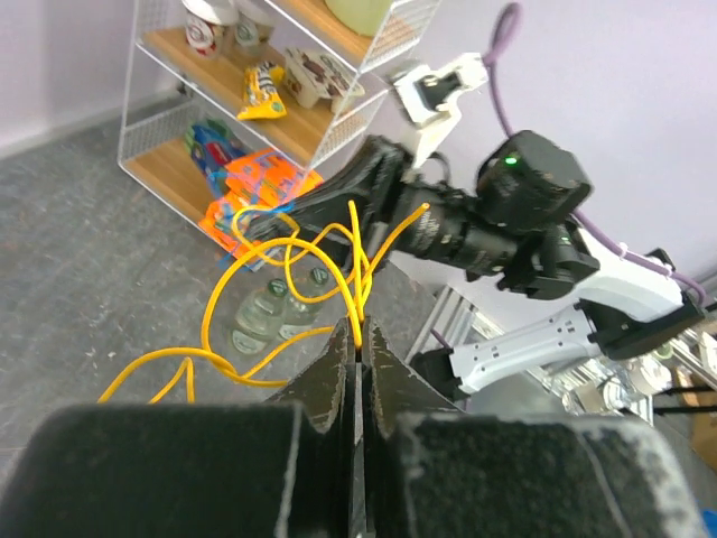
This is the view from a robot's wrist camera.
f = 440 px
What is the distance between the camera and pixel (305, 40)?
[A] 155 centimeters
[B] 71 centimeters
[B] 71 centimeters
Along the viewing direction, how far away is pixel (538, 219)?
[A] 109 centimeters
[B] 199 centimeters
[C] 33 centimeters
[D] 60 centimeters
[C] 33 centimeters
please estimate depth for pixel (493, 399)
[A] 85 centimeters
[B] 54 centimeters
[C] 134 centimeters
[A] 85 centimeters
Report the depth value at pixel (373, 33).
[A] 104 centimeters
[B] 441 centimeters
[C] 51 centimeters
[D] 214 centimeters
[C] 51 centimeters
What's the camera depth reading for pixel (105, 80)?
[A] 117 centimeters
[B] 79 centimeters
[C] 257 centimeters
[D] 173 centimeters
[B] 79 centimeters
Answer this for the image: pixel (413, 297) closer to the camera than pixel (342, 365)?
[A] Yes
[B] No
[B] No
